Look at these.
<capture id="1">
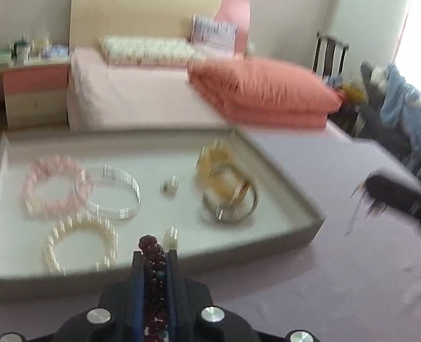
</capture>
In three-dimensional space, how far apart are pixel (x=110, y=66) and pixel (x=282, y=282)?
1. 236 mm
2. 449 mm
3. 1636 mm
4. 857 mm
3
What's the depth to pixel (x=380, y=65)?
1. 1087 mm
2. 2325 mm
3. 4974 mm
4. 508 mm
2
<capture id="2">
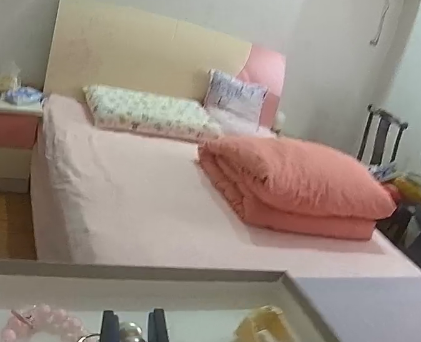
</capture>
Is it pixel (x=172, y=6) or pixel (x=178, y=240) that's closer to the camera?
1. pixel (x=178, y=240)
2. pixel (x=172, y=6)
1
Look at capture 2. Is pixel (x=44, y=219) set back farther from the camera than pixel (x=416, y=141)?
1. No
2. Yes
1
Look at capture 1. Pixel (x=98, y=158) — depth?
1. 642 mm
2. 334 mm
2
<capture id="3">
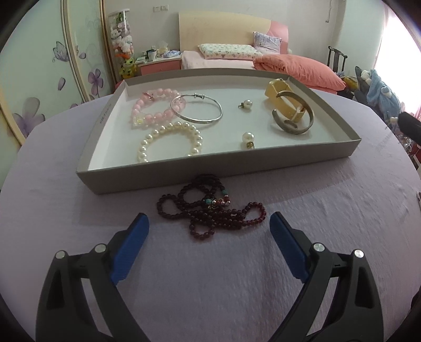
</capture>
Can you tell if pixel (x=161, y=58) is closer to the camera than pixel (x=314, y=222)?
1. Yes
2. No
2
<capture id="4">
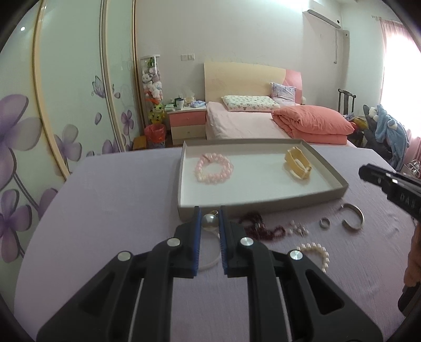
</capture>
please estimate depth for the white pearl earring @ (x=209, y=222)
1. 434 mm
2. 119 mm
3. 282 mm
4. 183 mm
2
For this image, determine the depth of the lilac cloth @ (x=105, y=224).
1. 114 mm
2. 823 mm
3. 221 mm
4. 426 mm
3
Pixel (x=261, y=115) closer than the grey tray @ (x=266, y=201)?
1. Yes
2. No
2
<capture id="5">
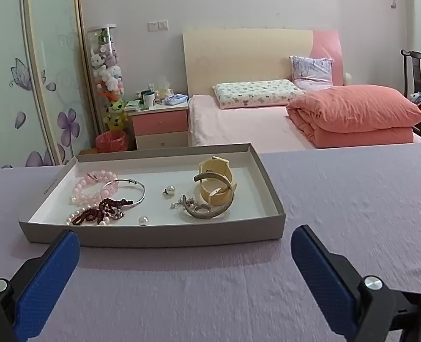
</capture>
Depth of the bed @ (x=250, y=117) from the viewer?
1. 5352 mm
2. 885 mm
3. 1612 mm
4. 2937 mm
3
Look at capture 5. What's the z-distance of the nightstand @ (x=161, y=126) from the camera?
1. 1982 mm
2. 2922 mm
1
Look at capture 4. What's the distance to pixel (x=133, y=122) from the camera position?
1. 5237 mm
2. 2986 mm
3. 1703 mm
3
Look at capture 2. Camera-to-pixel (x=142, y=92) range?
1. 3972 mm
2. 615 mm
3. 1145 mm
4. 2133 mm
4
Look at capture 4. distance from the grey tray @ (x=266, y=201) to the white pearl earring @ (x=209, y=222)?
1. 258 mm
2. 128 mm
2
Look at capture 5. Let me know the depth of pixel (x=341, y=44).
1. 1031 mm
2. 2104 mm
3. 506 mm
2
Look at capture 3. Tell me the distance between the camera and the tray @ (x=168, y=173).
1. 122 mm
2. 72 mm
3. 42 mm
1
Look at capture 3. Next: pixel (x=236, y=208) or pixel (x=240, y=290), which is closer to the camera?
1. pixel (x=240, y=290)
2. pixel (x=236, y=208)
1
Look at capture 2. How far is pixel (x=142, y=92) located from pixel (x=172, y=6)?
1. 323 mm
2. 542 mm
2
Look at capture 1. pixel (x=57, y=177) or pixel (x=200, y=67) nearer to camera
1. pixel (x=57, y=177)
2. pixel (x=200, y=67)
1
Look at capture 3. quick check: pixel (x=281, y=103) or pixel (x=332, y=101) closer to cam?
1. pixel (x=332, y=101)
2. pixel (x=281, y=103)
2
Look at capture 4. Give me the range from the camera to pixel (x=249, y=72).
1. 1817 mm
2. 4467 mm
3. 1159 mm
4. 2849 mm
1
